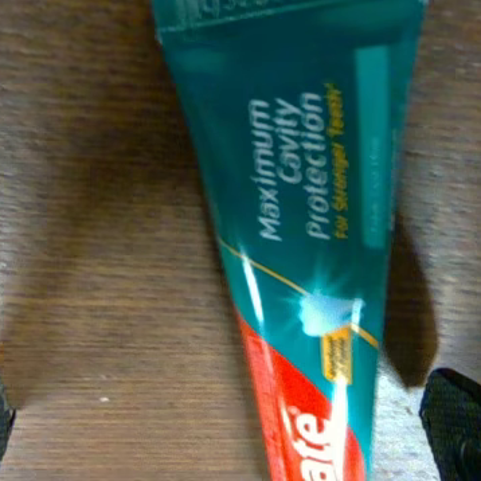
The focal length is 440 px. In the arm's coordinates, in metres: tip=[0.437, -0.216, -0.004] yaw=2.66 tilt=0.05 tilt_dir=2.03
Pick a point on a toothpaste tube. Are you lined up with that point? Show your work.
Toothpaste tube: at (292, 65)
Going straight down, the gripper lands at: (216, 381)
Offset right in the picture ≈ 0.009 m
Offset up in the picture ≈ 0.069 m
Picture right, in the arm's axes = (cos(yaw), sin(yaw)) = (cos(2.66), sin(2.66)) = (-0.886, 0.463)
Picture up, in the arm's axes = (-sin(yaw), cos(yaw)) = (-0.463, -0.886)
Move = offset right * picture right + offset up * picture up = 0.009 * (-0.886, 0.463) + 0.069 * (-0.463, -0.886) = (-0.040, -0.057) m
Target = tip + move = (0.437, -0.216) + (-0.040, -0.057) = (0.397, -0.273) m
Length of the move = sqrt((-0.040)^2 + (-0.057)^2) = 0.070 m
Lined up (within 0.02 m)? 0.070 >= 0.02, so no
